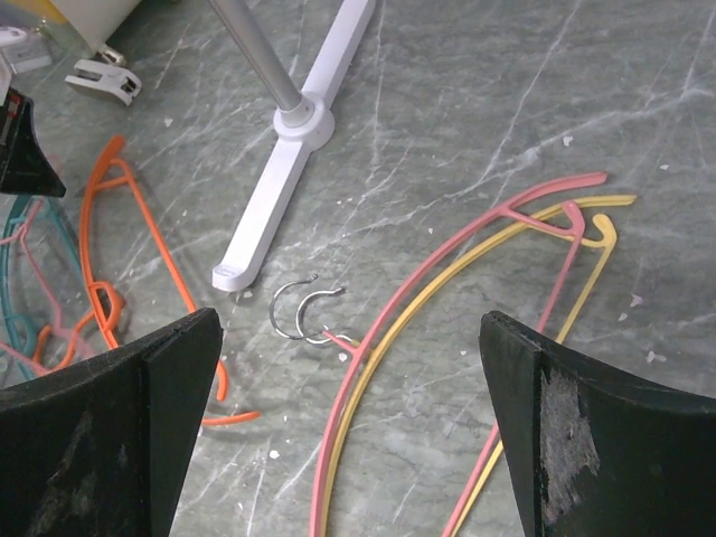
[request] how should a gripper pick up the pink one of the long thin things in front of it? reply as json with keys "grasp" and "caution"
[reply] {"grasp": "close the jaws across one of its thin bars, away from the yellow one", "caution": "lift slowly since it lies right against the yellow one and they could snag"}
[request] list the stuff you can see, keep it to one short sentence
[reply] pink, yellow, orange and teal hangers, curved metal hooks, a stand with a pole and white base, and some small whitish items in the corner.
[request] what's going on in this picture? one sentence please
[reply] a gripper with two dark jaws is looking down at a grey marble-look surface with colourful plastic hangers lying on it, next to the white foot of a metal stand.
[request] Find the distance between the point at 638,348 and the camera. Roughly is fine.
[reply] 31 cm
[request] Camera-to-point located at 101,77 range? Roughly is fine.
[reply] 55 cm
